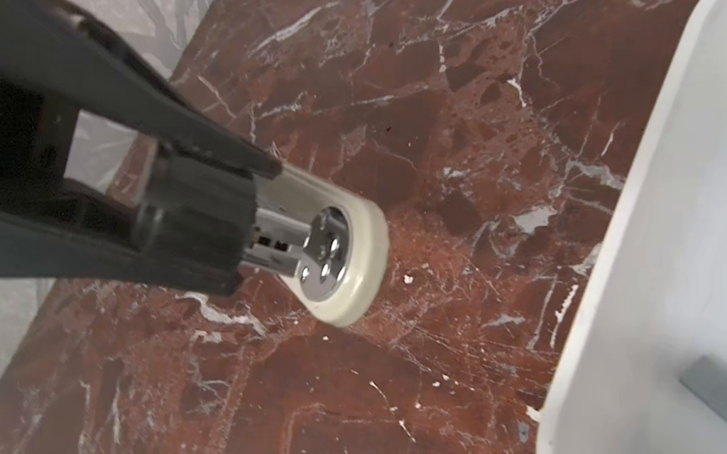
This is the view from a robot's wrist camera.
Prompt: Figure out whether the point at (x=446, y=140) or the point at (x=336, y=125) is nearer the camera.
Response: The point at (x=446, y=140).

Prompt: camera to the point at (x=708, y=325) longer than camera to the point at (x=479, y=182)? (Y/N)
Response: N.

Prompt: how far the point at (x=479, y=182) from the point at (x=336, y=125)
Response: Approximately 153mm.

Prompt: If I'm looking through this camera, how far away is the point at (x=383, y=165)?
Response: Approximately 353mm.

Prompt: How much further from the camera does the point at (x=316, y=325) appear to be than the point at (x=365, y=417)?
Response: Approximately 53mm.

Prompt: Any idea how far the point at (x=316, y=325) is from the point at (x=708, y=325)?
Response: Approximately 211mm.

